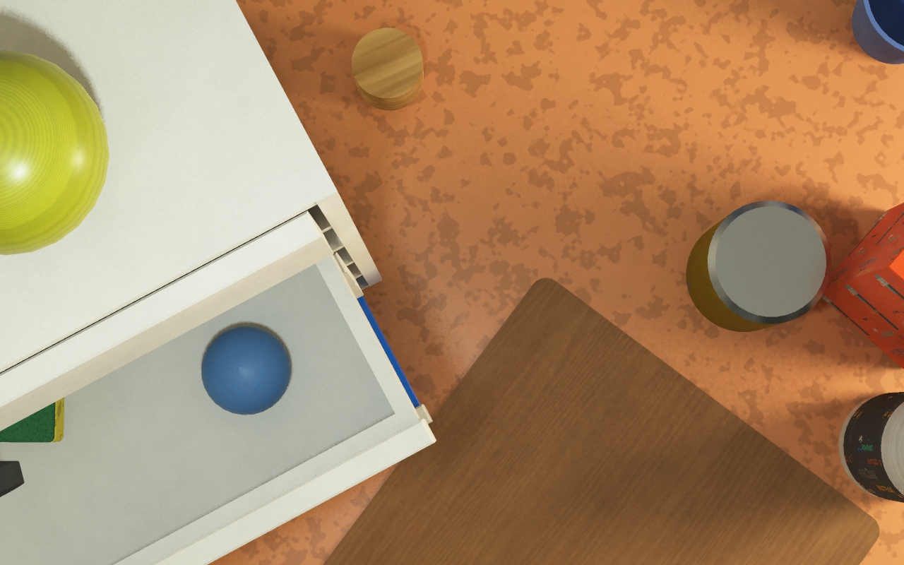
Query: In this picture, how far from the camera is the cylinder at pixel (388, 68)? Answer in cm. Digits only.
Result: 116.0
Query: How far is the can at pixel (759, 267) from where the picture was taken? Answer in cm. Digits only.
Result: 108.7
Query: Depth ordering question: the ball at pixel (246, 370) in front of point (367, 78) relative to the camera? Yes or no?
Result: yes
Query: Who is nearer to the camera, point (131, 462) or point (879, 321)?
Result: point (131, 462)
